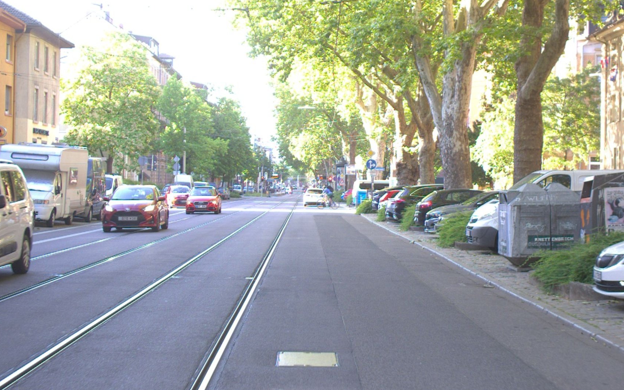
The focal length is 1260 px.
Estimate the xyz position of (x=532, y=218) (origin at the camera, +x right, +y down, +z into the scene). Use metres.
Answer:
(4.07, 0.44, 23.30)

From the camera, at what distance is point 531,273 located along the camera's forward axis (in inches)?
900

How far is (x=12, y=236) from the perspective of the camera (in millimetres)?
18635

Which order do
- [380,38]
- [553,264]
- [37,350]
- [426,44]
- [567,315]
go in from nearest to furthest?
[37,350] → [567,315] → [553,264] → [426,44] → [380,38]

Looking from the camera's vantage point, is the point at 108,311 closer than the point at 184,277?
Yes

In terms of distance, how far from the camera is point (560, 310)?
53.0 feet

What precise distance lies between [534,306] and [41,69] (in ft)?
185

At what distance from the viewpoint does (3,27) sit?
64.4 metres

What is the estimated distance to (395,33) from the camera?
165 ft

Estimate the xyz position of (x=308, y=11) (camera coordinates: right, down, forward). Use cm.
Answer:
(-17, -860, 5954)

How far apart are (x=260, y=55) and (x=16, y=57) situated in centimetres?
1580

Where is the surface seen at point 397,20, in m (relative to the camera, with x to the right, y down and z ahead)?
(3.12, -6.32, 46.02)

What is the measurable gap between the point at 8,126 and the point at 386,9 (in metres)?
21.6

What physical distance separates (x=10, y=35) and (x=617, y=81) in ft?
110

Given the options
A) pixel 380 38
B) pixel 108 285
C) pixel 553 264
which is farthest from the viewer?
pixel 380 38

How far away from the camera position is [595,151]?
249 ft

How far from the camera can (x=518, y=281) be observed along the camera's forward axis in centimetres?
2101

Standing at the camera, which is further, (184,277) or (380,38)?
(380,38)

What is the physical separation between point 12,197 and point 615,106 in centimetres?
5699

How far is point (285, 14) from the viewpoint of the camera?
183 ft

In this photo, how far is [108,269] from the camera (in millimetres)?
21286

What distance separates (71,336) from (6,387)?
9.77 feet

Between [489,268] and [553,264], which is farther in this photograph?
[489,268]
